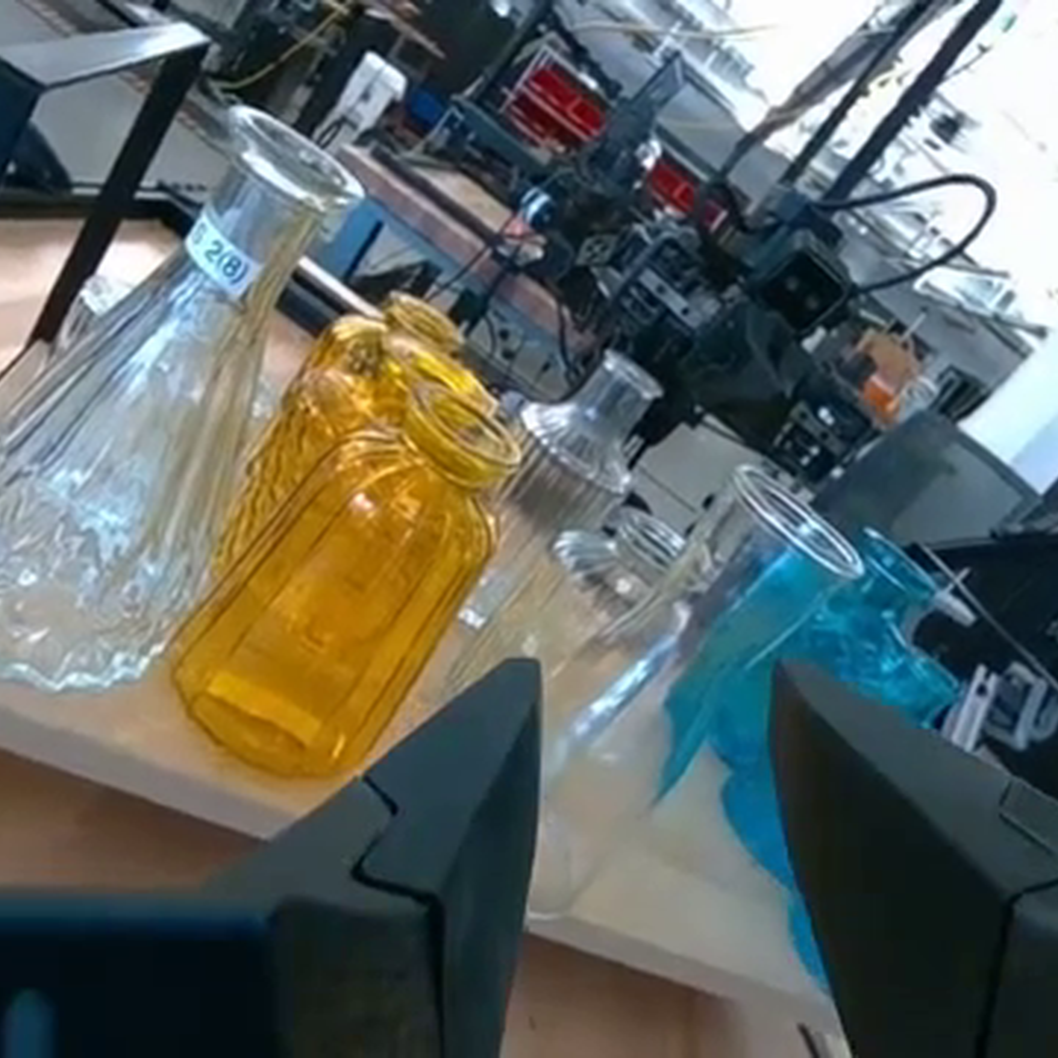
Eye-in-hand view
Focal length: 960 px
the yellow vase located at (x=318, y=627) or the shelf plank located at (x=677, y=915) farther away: The shelf plank
